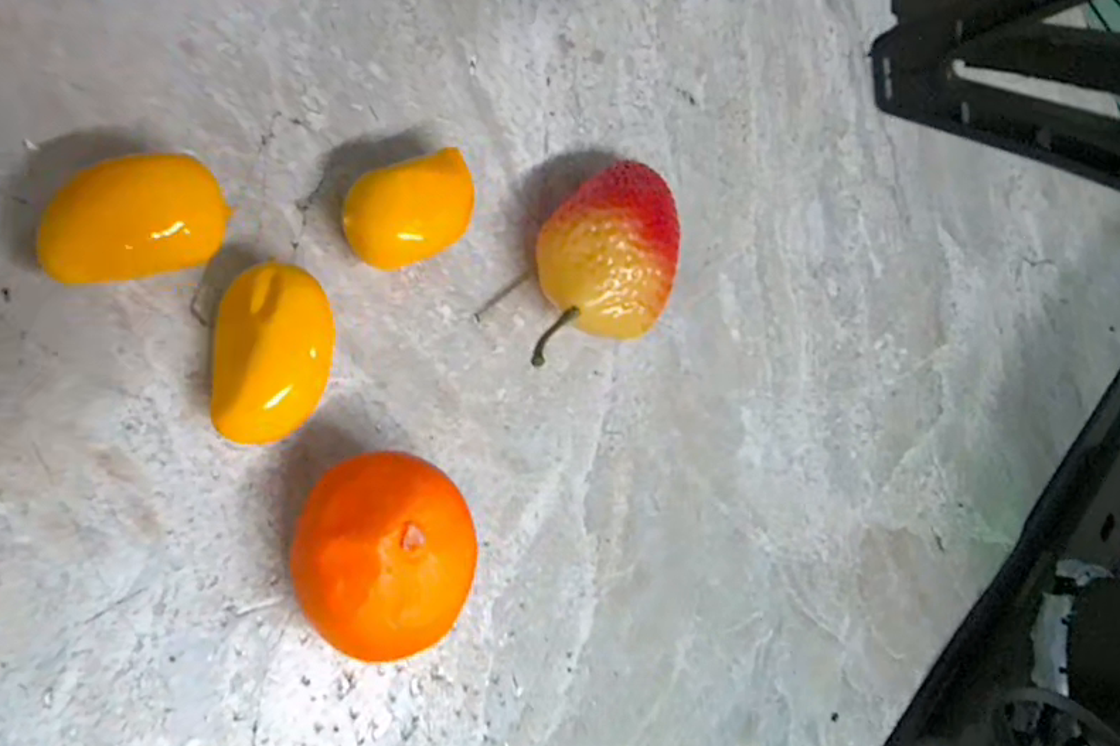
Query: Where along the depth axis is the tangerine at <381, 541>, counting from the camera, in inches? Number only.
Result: 8.0
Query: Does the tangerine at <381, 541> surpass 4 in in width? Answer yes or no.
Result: no
